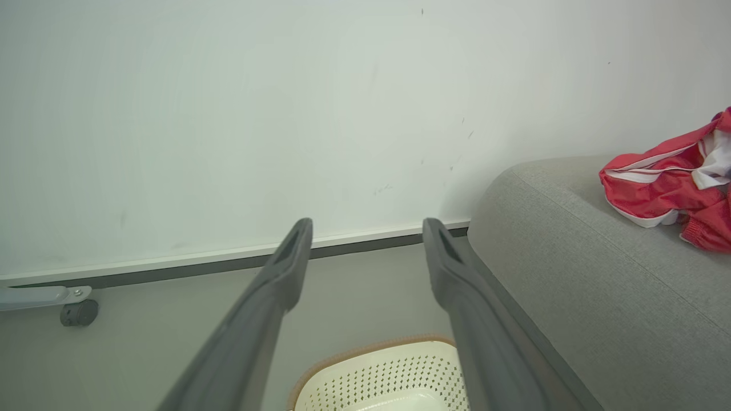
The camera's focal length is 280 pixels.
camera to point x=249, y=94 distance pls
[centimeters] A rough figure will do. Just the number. 50
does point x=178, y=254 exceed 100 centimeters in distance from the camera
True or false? False
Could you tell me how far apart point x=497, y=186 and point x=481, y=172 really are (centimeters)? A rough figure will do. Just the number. 16
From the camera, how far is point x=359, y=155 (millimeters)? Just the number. 633
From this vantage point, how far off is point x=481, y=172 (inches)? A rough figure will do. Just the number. 30
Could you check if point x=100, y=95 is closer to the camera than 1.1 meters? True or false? True
